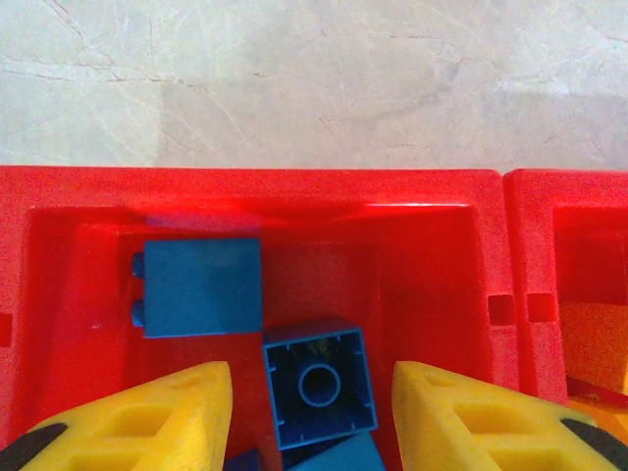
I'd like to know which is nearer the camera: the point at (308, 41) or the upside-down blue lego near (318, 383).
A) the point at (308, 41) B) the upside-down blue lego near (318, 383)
B
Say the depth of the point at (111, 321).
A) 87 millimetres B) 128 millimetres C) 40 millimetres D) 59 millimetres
B
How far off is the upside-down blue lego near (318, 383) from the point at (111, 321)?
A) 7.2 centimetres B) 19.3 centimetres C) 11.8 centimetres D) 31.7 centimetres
A
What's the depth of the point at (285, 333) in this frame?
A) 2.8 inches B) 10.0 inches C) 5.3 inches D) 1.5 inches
C
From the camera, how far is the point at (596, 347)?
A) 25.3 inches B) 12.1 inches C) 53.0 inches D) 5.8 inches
D
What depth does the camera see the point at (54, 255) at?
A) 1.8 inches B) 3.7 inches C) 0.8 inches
B
